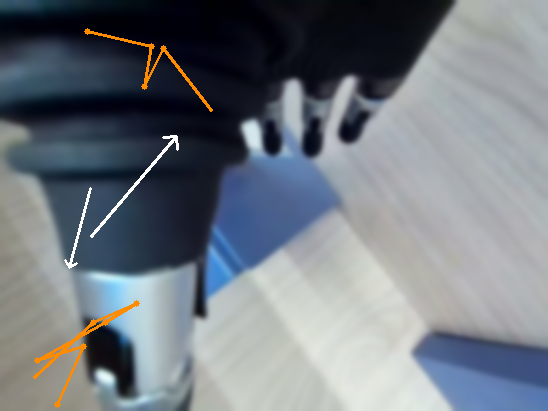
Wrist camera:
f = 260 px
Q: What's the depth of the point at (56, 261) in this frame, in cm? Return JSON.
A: {"answer_cm": 24}
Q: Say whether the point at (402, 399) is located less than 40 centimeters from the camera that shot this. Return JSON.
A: {"answer": true}
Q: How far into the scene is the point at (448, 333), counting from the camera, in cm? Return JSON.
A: {"answer_cm": 28}
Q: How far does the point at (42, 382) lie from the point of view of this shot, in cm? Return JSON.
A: {"answer_cm": 22}
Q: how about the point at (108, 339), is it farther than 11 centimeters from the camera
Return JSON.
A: {"answer": false}
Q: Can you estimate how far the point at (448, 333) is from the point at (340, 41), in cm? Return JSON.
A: {"answer_cm": 33}
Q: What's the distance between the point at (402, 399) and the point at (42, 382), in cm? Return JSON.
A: {"answer_cm": 37}
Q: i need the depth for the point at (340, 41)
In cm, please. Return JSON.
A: {"answer_cm": 6}
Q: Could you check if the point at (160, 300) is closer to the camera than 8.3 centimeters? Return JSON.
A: {"answer": true}
